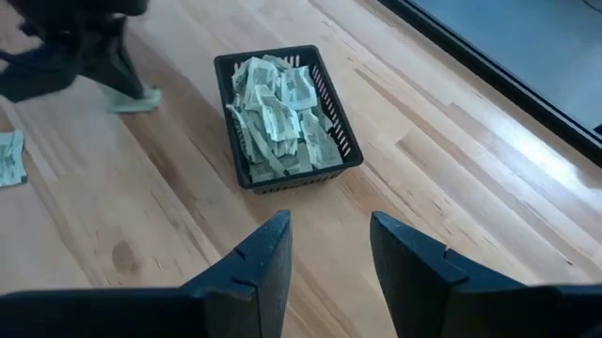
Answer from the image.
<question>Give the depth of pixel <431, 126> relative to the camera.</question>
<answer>372 mm</answer>
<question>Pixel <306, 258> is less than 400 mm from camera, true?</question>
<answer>yes</answer>
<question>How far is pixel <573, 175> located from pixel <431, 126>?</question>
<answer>176 mm</answer>
